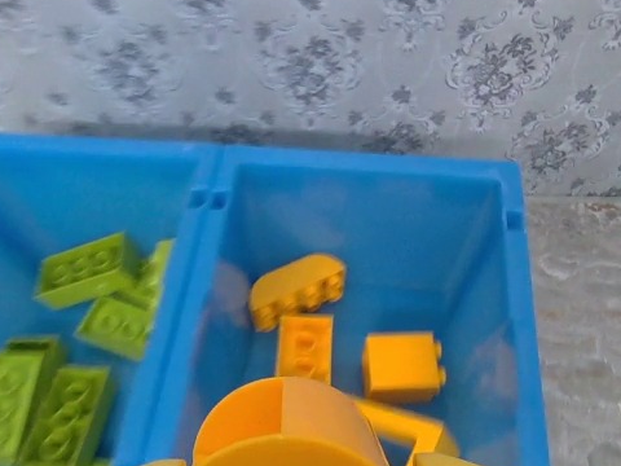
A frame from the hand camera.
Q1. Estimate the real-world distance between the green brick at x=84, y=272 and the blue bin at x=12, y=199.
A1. 6.0 cm

